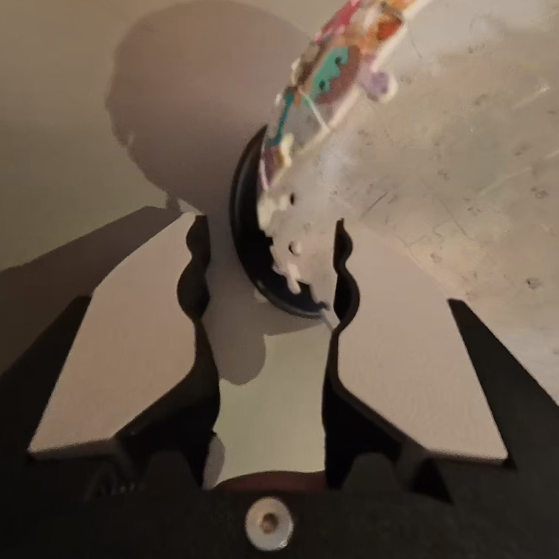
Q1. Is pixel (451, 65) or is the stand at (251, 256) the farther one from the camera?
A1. stand at (251, 256)

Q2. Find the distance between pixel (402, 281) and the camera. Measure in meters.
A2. 0.098

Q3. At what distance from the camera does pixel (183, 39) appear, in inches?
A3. 5.4

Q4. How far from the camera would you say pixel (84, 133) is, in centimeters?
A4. 12.0

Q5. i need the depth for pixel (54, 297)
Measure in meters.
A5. 0.118

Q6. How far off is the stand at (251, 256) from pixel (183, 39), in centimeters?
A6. 8.3

